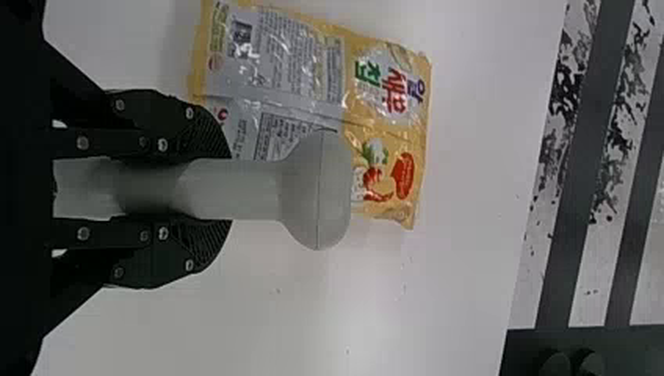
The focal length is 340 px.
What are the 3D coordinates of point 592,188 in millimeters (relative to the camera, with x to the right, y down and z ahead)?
(1481, 13, 1955)

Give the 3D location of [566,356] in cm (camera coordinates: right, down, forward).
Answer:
(130.0, 96.6, 191.5)

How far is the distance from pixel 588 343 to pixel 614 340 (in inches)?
12.71

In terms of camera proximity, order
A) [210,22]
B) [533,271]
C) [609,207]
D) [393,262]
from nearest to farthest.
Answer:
[210,22] → [393,262] → [533,271] → [609,207]

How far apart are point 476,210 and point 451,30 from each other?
237 millimetres

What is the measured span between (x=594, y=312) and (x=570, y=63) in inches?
59.47

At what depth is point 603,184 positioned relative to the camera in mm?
2002

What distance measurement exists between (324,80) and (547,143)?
180.6 centimetres

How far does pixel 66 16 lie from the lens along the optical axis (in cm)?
24.9

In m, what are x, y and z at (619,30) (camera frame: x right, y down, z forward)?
(1.601, -0.887, 1.917)

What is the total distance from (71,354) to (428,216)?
37.6 centimetres

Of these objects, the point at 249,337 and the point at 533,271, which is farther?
the point at 533,271

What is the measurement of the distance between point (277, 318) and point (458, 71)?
0.364m

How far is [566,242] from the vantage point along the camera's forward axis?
6.173 ft

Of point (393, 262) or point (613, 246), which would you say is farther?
point (613, 246)

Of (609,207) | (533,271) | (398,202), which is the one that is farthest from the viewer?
(609,207)

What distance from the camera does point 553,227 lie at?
1.818 meters

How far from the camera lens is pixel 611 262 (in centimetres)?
212.4

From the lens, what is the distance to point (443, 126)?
0.428m

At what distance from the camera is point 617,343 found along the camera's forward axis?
225.8 cm

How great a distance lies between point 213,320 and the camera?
0.320 m

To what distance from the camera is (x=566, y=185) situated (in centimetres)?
183.2

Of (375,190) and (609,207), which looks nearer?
(375,190)
